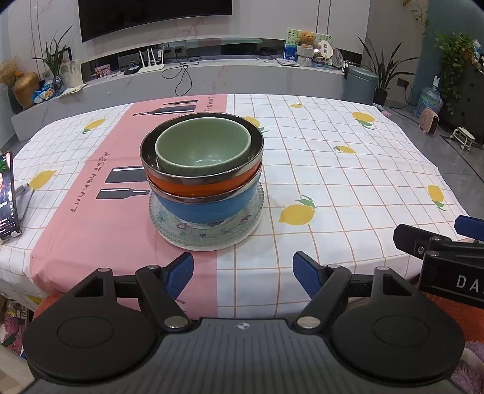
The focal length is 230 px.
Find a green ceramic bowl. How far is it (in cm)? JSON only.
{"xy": [202, 145], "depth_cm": 23.7}
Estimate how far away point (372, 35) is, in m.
1.320
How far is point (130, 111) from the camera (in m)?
0.552
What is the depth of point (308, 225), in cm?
28.9
